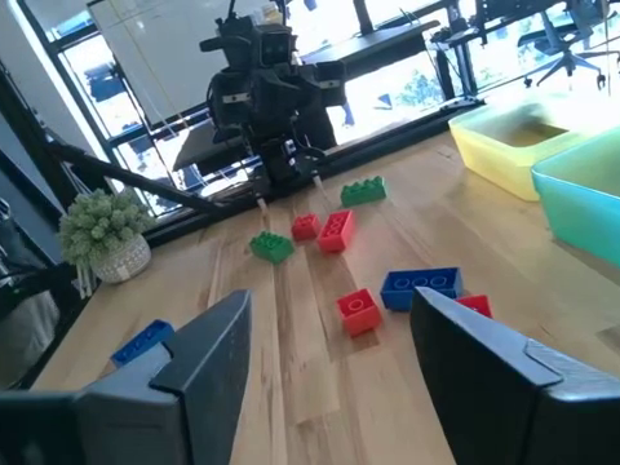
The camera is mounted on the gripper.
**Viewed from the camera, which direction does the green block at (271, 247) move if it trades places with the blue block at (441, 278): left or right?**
Right

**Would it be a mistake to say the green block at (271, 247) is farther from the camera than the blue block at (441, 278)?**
No

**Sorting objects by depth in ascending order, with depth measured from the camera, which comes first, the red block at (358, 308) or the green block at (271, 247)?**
The red block

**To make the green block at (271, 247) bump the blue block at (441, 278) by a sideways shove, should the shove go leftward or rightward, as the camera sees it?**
Rightward

